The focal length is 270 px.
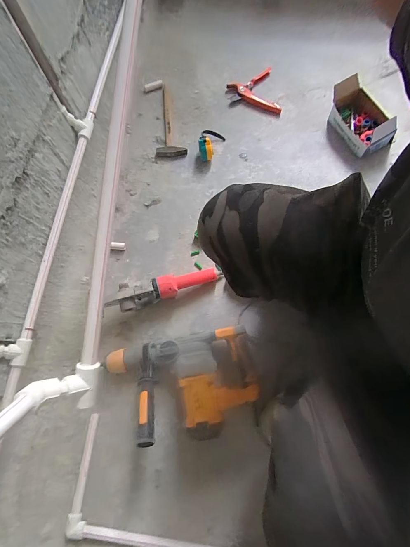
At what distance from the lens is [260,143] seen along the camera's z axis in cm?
89.8

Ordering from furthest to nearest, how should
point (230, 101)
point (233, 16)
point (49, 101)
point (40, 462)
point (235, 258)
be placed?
1. point (233, 16)
2. point (230, 101)
3. point (40, 462)
4. point (49, 101)
5. point (235, 258)

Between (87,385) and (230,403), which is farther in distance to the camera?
(230,403)

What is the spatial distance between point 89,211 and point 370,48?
45.08 inches

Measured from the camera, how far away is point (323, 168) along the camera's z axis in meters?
0.862

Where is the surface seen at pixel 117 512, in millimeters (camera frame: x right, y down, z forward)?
(-197, 540, 608)

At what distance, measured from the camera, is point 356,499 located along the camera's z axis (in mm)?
238

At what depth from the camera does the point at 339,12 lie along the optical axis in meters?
1.009

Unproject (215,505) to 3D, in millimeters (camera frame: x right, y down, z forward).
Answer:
(25, 532, 618)

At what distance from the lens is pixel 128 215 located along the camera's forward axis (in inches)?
32.66

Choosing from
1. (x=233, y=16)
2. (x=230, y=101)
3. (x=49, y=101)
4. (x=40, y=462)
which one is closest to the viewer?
(x=49, y=101)

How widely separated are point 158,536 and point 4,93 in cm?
93.5

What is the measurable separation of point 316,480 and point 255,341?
1.546 feet

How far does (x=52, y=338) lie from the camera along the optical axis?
0.699m

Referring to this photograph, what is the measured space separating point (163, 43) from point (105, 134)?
0.487m

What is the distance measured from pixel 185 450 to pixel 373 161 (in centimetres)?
101.6

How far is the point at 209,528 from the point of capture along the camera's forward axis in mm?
599

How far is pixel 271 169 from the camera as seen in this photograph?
34.32 inches

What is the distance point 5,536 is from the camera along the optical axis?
1.883 feet

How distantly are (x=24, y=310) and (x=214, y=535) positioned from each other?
25.47 inches

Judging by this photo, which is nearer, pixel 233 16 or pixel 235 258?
pixel 235 258

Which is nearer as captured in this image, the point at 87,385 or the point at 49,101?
the point at 87,385

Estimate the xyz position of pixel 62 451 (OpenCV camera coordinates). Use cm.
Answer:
(-34.9, 43.7, 66.1)
